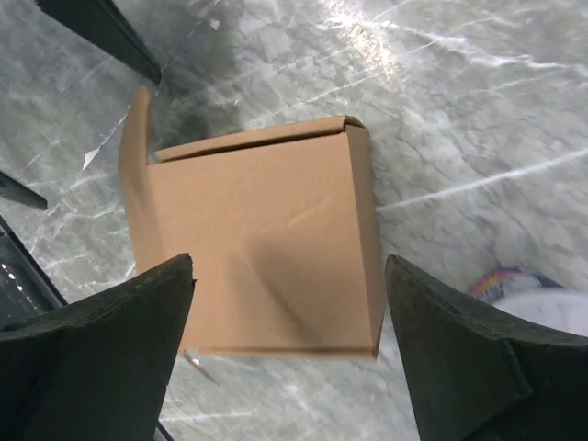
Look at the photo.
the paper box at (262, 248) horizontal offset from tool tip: left: 1.3 cm
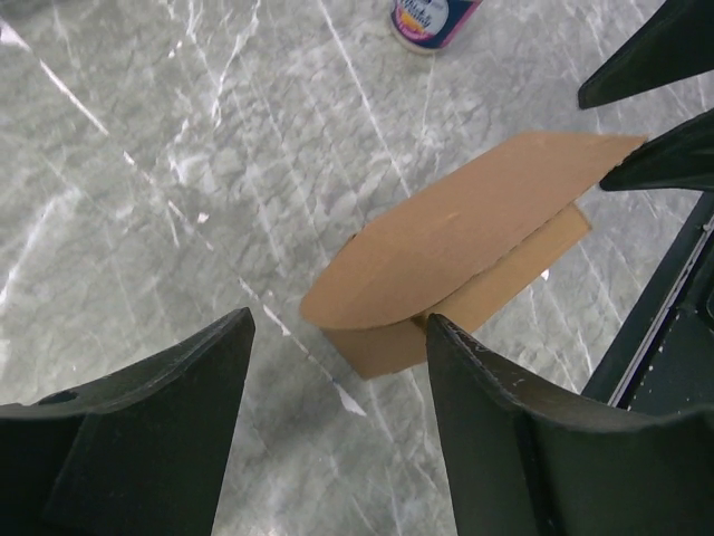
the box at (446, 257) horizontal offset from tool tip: right: 3.6 cm
